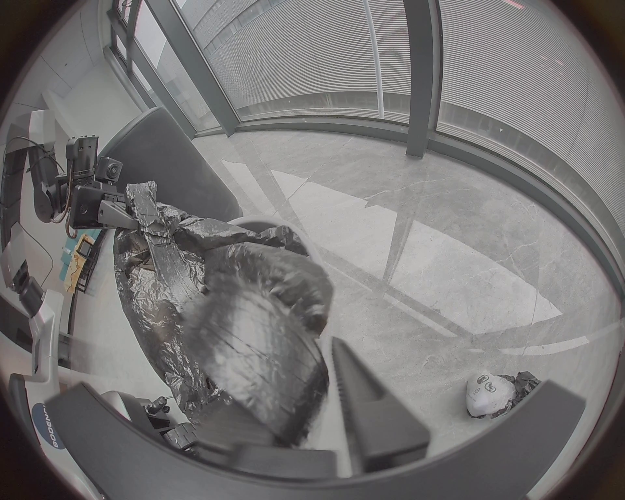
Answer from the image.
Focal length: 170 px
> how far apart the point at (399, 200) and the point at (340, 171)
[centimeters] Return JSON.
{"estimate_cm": 23.6}
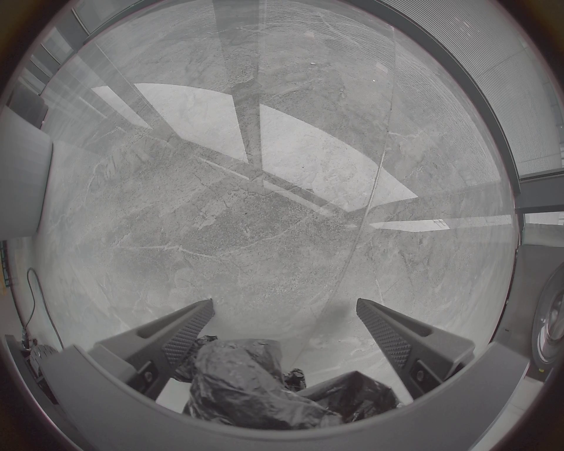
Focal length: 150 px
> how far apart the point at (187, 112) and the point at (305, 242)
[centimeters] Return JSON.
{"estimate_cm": 13.0}
